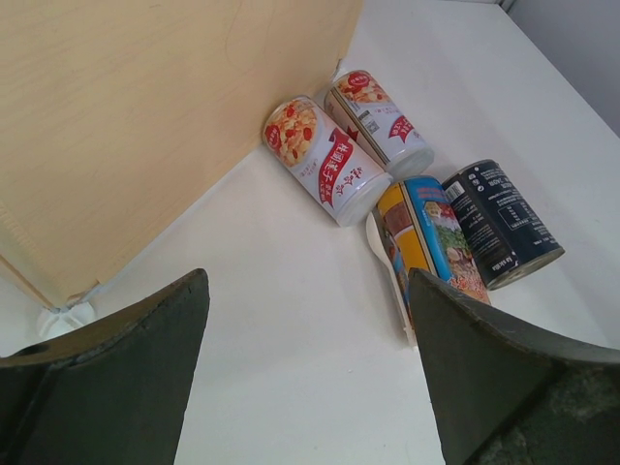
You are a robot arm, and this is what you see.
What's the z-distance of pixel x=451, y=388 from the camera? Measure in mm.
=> Estimated at 104 millimetres.
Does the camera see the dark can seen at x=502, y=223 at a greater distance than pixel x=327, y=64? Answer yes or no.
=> no
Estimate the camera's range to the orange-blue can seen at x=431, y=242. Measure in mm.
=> 308 millimetres from the camera.
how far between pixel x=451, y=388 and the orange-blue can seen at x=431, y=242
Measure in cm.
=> Around 21.6 centimetres, point to point.
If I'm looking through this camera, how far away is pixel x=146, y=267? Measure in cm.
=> Somewhere near 30.5 centimetres.
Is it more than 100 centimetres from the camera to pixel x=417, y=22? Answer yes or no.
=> no
